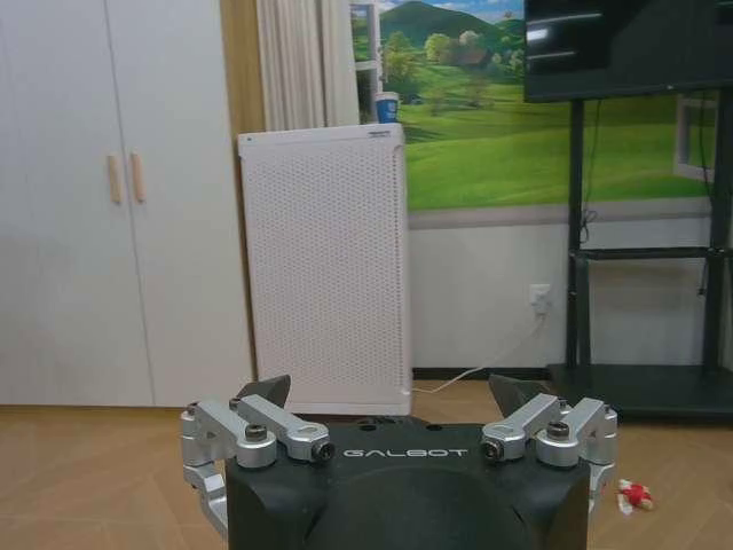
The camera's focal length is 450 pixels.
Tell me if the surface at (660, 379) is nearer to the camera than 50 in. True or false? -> false
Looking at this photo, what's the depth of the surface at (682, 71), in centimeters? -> Along the camera's viewing axis, the surface at (682, 71) is 152.4 cm out.
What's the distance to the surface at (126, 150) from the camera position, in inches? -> From the viewpoint of this photo, the surface at (126, 150) is 61.6 in away.
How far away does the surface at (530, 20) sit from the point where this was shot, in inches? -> The distance between the lens and the surface at (530, 20) is 61.9 in.
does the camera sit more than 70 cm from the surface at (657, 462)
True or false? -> true
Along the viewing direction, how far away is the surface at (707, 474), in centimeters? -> The surface at (707, 474) lies at roughly 127.9 cm from the camera.
